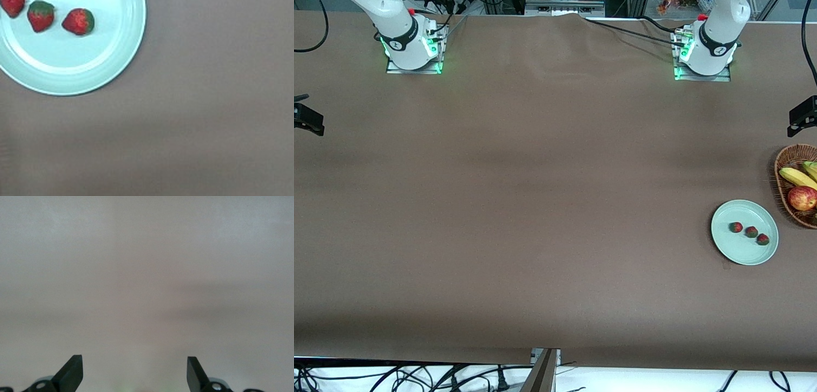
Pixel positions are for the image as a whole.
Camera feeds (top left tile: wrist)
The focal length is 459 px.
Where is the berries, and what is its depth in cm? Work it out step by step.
Position in the image: (41, 13)
Opposite edges: (40, 0), (40, 31)
Span in pixels = 31 - 0 = 31 px
Actual span ≈ 3.6 cm
Distance = focal length * actual span / span in pixels = 459 * 3.6 / 31 = 53.3 cm
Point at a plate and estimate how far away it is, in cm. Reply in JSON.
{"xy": [99, 68], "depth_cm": 55.8}
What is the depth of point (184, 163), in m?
0.584
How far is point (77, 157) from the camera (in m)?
0.583
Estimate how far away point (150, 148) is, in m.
0.582
